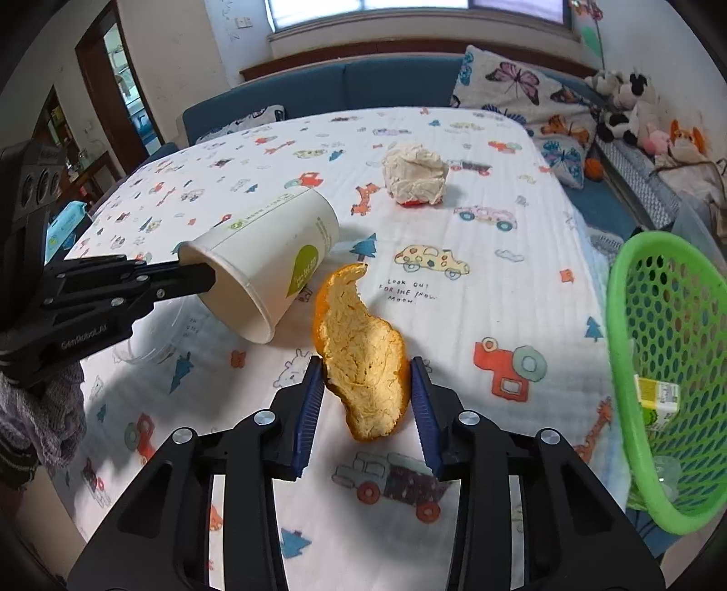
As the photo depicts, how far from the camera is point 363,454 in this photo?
0.118 meters

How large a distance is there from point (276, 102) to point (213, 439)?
1434mm

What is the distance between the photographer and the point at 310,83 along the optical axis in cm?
98.0

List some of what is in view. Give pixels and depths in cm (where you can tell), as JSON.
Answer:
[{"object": "peel", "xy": [363, 358], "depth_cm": 11.6}, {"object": "cup", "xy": [268, 254], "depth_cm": 11.3}, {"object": "basket", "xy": [623, 363]}, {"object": "carton", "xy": [656, 400]}, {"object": "bed", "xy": [522, 150], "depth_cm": 27.5}]

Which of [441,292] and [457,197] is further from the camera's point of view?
[457,197]

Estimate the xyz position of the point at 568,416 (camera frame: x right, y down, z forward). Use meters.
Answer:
(0.105, 0.064, 0.107)

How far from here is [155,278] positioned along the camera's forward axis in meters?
0.124

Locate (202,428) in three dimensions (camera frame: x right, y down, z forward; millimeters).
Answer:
(-98, 81, 132)

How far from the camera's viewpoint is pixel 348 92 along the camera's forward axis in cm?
97.8

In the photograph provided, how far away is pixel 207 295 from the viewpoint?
14.3 centimetres

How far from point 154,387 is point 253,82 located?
152.1 centimetres

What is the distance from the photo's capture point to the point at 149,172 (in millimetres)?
498

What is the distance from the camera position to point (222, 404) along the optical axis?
14.1 centimetres

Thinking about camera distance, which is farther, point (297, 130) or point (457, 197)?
point (297, 130)

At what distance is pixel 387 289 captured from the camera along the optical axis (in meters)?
0.175

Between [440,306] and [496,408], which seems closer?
[496,408]

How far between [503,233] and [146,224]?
451 millimetres

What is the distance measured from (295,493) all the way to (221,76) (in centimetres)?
183.1
